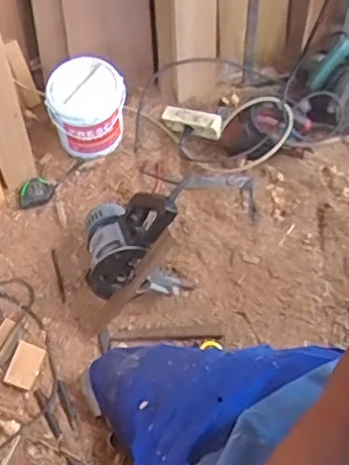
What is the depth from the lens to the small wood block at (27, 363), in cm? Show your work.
Edge pixels: (33, 344), (15, 388)
Real size across the line of sight: about 10.5 cm
Size in pixels = sqrt((33 - 15)^2 + (388 - 344)^2) = 48 px
Focal length: about 590 px
Depth = focal length * real size / size in pixels = 590 * 10.5 / 48 = 129.1 cm
